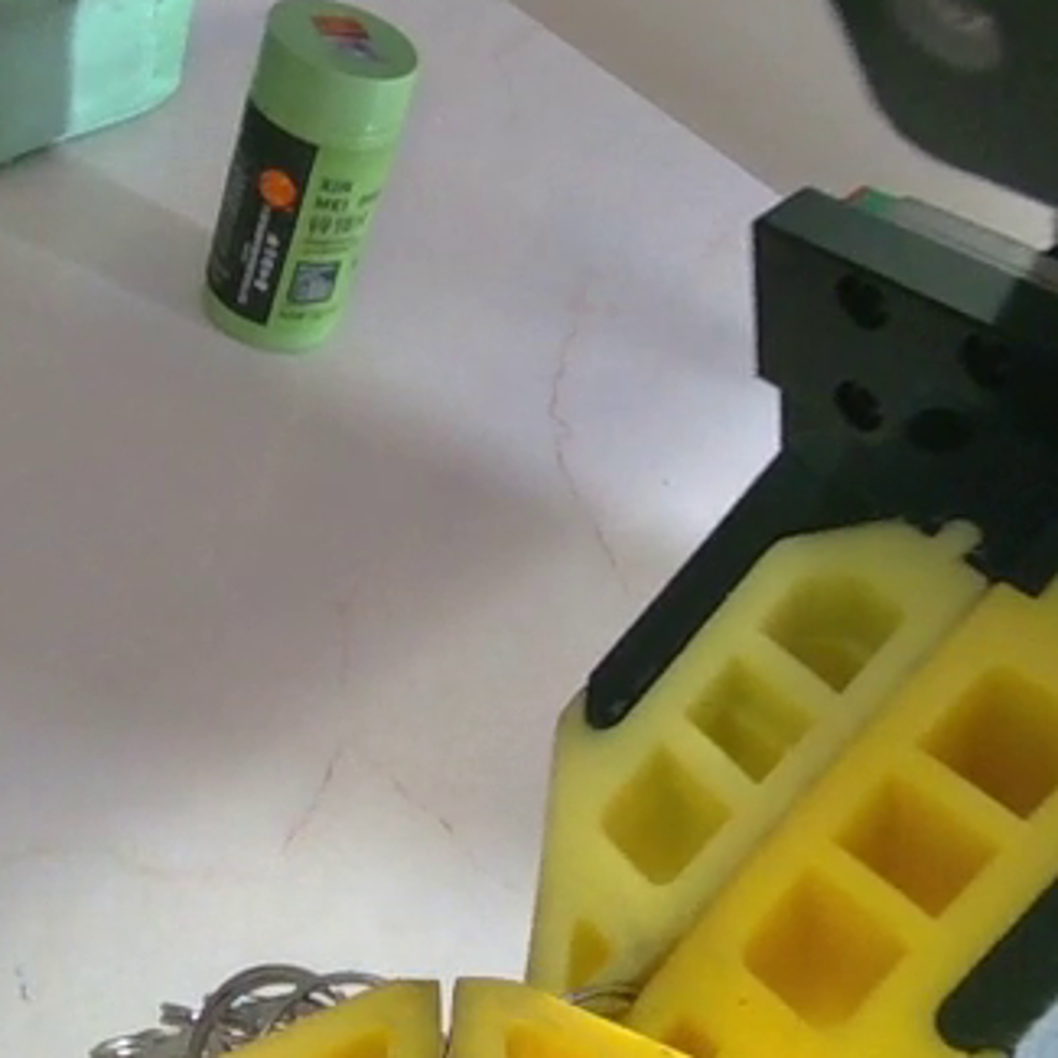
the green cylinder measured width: 4.8 cm
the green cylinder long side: 11.4 cm
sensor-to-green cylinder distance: 38.6 cm
